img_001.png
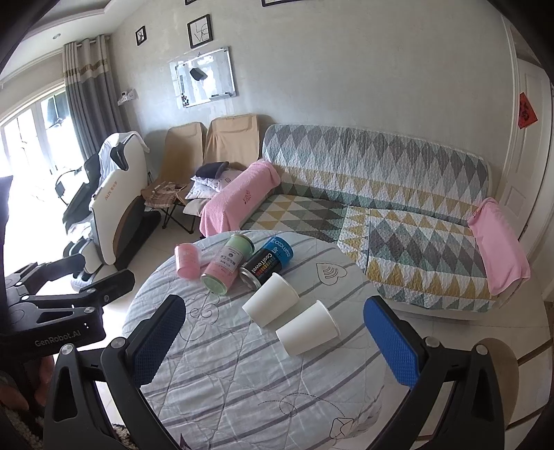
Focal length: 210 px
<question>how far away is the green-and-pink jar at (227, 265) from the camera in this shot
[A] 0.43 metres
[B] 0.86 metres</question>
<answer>A</answer>
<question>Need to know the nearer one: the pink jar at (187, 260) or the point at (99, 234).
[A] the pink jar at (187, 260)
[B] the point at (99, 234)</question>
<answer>A</answer>
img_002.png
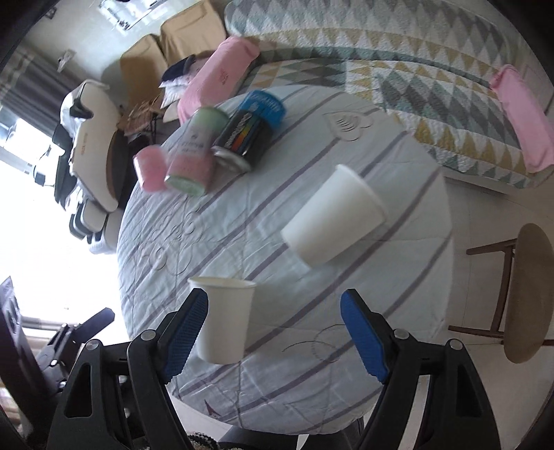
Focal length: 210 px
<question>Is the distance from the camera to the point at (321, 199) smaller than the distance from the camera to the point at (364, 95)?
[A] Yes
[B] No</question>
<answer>A</answer>
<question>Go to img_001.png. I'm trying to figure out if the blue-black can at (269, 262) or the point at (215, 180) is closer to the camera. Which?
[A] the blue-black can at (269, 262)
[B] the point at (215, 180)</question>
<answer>A</answer>
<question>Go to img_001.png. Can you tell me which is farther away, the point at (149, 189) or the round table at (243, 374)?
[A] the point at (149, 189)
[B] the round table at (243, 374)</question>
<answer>A</answer>
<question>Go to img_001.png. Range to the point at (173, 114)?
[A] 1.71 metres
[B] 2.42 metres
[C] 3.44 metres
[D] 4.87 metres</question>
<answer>A</answer>
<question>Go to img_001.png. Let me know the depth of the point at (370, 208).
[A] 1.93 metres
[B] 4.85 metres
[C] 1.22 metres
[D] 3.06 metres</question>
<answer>C</answer>
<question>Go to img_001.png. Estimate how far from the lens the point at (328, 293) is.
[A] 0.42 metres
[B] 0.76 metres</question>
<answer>A</answer>
